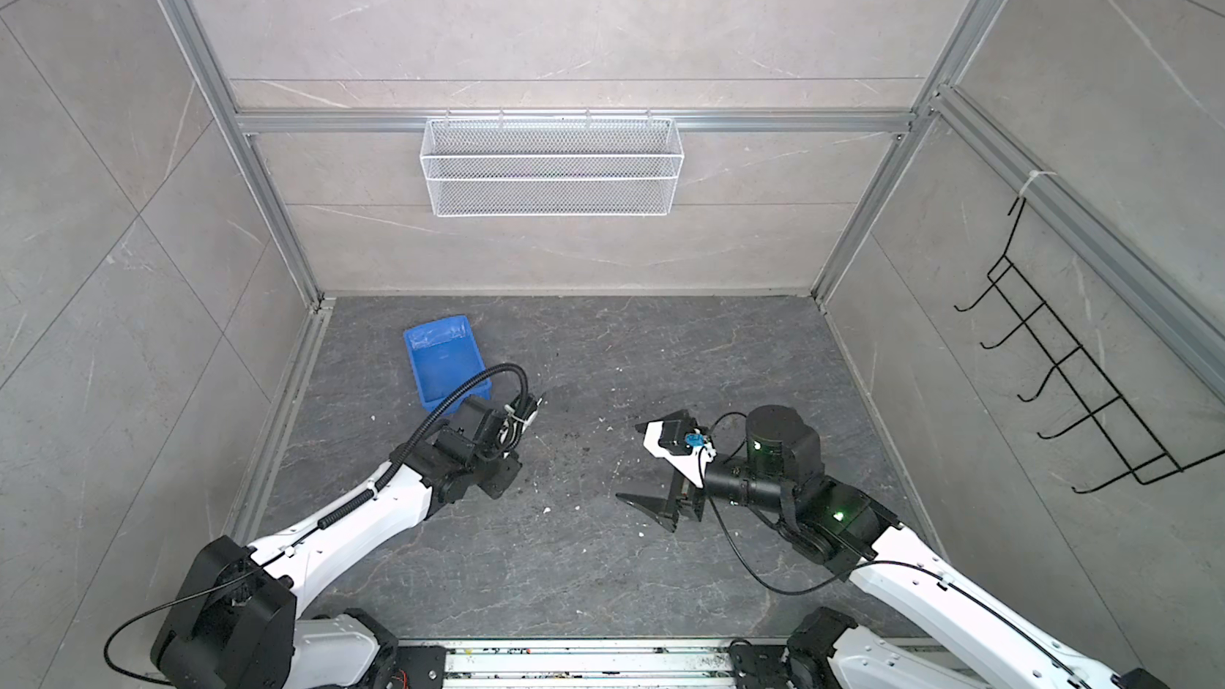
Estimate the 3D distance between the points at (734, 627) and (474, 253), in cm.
86.8
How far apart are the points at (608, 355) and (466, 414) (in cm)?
52.2
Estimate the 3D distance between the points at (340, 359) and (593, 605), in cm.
69.4
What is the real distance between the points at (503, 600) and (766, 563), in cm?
42.2
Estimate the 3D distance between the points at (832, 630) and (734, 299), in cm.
73.9
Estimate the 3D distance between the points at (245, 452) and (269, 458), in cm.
6.8
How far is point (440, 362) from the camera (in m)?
1.10
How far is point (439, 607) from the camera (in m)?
0.81
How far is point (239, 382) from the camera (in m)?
0.99
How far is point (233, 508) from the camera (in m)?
0.96
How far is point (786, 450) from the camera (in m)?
0.54
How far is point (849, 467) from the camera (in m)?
0.96
